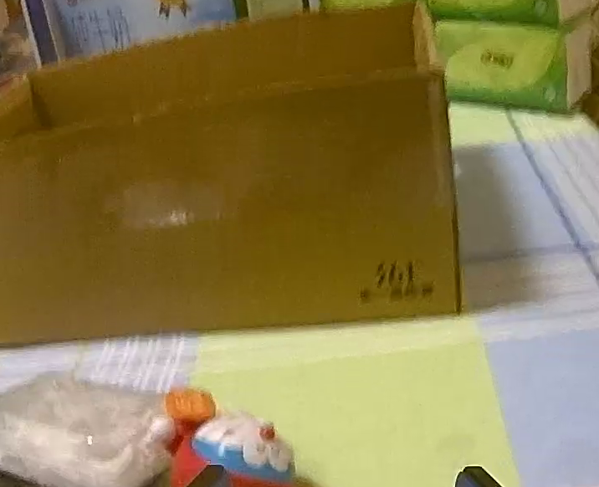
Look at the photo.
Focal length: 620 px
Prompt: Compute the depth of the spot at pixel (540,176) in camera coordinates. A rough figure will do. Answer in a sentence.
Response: The camera depth at the spot at pixel (540,176) is 432 mm.

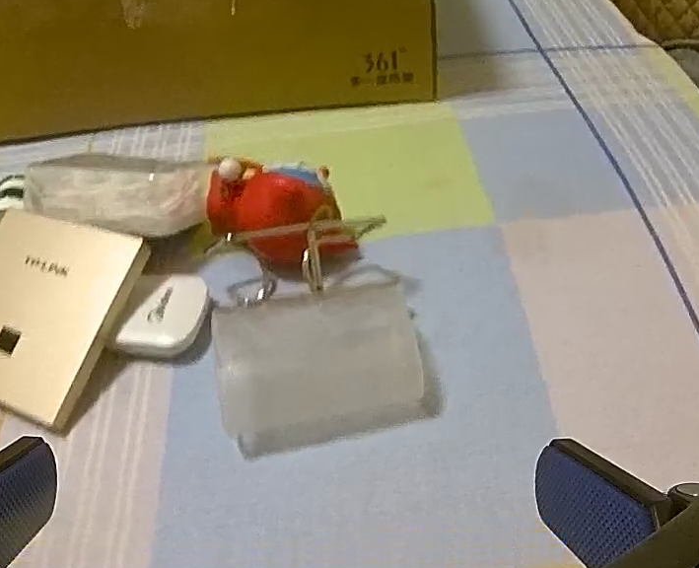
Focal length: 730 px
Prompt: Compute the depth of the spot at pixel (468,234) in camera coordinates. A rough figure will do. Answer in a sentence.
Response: The camera depth at the spot at pixel (468,234) is 343 mm.

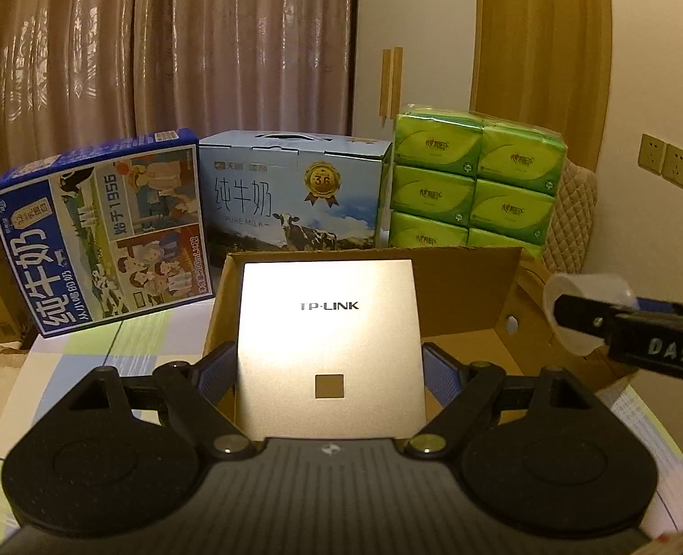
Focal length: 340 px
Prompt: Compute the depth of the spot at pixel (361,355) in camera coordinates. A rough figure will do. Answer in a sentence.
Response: The camera depth at the spot at pixel (361,355) is 138 mm.

